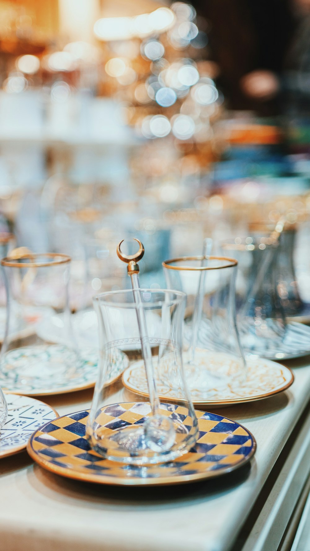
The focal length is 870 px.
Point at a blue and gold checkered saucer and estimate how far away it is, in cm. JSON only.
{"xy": [91, 466], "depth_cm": 45.3}
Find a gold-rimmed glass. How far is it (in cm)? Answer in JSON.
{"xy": [209, 323], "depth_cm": 61.8}
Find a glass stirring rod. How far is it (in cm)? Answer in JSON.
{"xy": [157, 421], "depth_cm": 48.2}
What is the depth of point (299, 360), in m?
0.684
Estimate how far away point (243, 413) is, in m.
0.563
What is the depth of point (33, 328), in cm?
64.3
